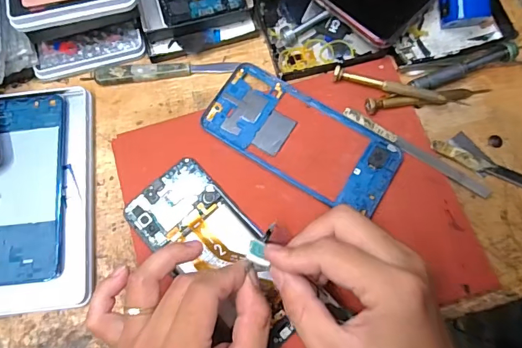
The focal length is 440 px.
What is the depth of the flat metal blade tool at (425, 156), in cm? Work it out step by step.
Edge pixels: (345, 109), (490, 195)
True size across the view ≈ 13.6 cm
Size in the image = √((490 − 345)² + (195 − 109)²) = 169 px
Distance from the camera = focal length × true size / size in the image = 440 × 13.6 / 169 = 35.4 cm
